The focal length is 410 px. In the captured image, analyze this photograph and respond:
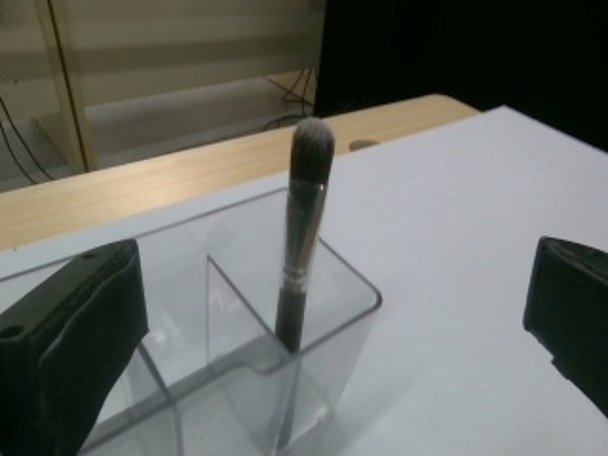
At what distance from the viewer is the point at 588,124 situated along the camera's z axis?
88.7cm

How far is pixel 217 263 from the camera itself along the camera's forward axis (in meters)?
0.166

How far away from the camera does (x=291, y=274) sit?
0.551 feet

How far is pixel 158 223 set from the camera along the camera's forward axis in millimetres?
292

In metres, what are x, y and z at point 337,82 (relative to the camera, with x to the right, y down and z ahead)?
(0.108, -0.478, 1.356)

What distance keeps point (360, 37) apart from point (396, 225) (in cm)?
112.8

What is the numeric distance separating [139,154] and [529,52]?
1.275 meters

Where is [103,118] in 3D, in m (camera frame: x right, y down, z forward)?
(-0.831, -0.453, 1.677)

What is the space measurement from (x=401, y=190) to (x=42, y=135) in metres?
1.580

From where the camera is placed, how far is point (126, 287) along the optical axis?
0.274ft

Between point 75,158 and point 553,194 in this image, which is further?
point 75,158

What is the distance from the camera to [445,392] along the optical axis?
0.225 metres

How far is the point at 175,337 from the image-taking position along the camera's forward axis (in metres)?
0.169

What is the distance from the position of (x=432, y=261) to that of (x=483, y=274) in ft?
0.124

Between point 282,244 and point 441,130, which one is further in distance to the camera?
point 441,130

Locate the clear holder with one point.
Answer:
(344,293)

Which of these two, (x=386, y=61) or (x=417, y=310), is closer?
(x=417, y=310)

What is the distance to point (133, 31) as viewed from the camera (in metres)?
1.241
